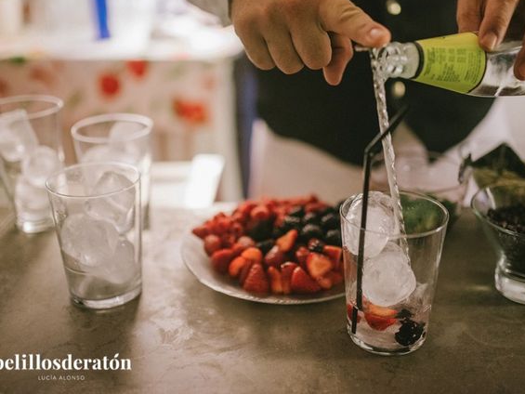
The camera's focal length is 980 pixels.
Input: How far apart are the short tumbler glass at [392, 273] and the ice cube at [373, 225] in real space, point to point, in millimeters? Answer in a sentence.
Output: A string stretched from the short tumbler glass at [392, 273] to the ice cube at [373, 225] would measure 45 millimeters.
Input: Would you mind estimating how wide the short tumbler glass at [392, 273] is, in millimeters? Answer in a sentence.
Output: The width across the short tumbler glass at [392, 273] works out to 77 millimeters.
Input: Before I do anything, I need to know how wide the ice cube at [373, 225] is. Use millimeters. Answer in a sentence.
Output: A gripper closing on the ice cube at [373, 225] needs an opening of about 45 millimeters.
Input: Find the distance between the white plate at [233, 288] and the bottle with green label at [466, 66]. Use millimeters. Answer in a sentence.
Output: The straight-line distance between the white plate at [233, 288] and the bottle with green label at [466, 66] is 294 millimeters.
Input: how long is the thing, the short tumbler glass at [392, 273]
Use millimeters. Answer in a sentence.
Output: Along its longest axis, the short tumbler glass at [392, 273] measures 136 millimeters.
